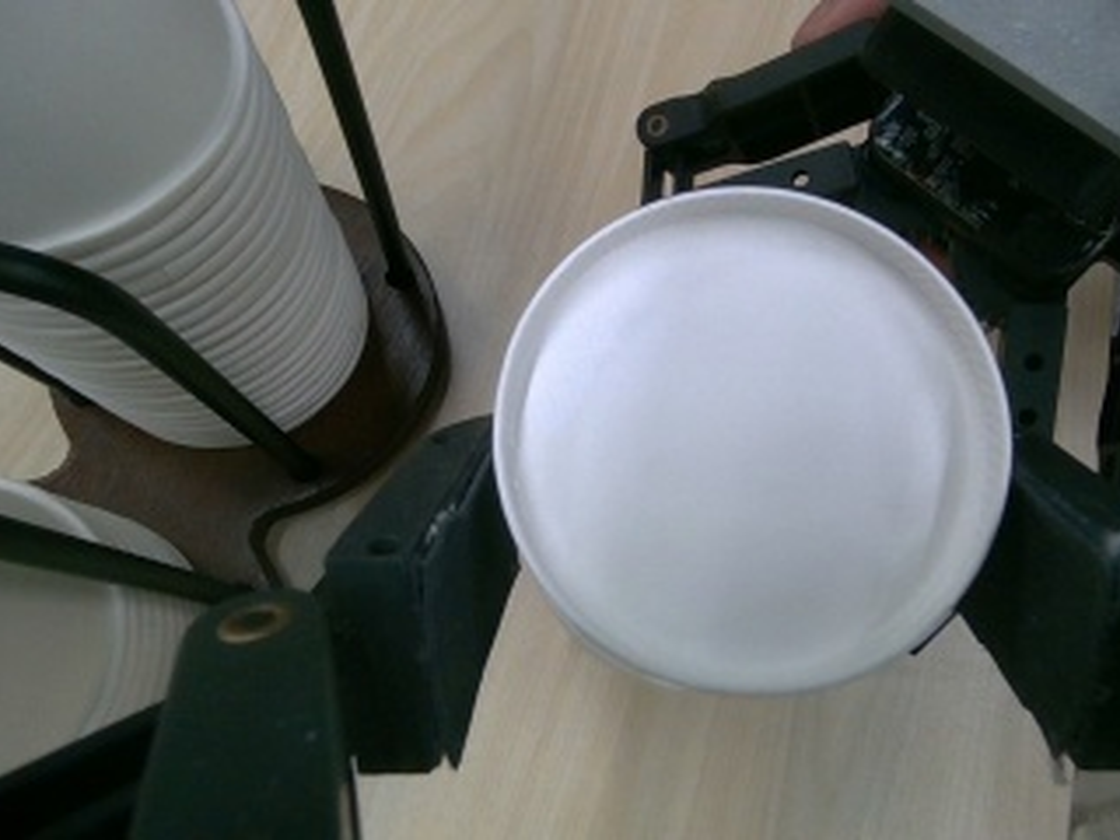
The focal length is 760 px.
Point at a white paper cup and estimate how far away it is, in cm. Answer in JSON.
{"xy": [754, 418], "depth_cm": 8.2}
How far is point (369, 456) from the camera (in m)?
0.215
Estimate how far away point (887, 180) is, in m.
0.149
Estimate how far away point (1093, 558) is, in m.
0.070
